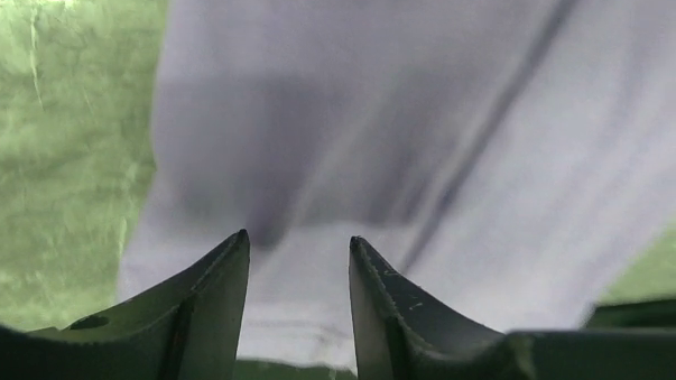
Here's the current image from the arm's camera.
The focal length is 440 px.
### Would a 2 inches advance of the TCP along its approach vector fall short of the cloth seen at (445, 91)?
No.

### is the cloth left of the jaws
No.

